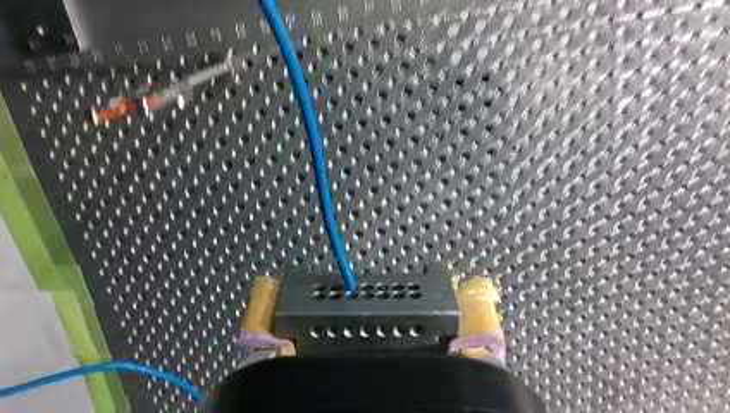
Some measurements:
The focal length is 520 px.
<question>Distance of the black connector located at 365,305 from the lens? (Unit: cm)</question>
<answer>11.4</answer>
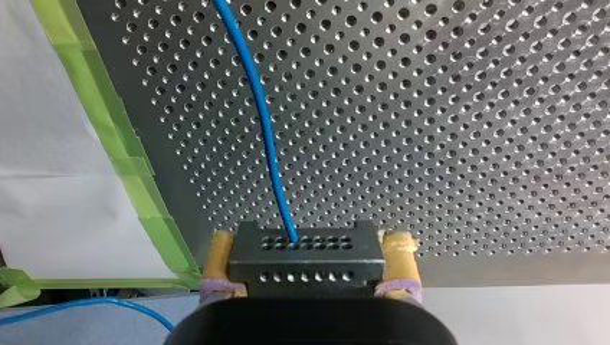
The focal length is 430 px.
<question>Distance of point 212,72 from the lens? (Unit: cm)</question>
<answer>38.2</answer>
